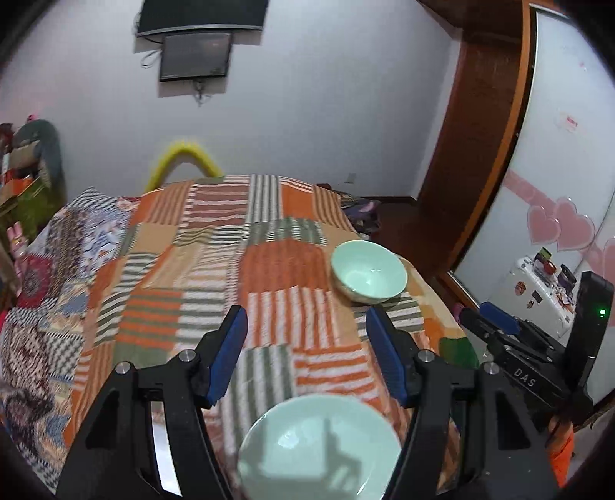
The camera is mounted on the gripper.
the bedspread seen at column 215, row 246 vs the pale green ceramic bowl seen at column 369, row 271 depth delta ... 7.6 cm
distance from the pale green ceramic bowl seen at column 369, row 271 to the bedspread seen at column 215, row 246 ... 35.7 cm
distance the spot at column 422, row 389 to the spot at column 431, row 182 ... 237.2 cm
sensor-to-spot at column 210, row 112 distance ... 114.1 cm
